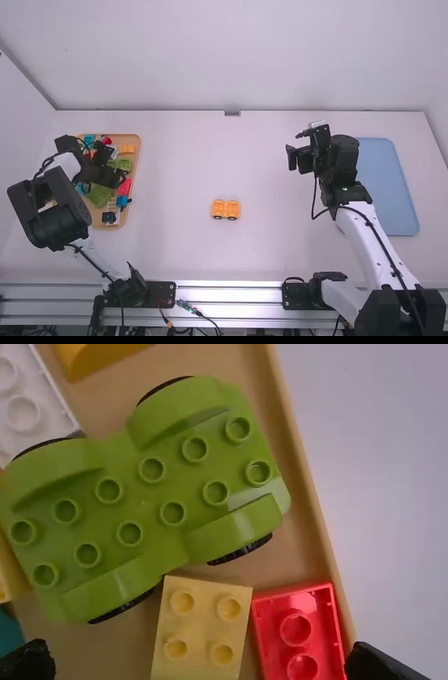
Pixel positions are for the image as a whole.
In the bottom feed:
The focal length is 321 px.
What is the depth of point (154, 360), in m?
0.13
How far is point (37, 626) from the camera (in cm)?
13.2
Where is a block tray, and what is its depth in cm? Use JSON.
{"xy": [99, 666], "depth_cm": 13.4}
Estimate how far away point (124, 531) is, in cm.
10.9
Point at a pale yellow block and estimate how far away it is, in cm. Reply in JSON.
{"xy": [201, 634], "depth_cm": 11.4}
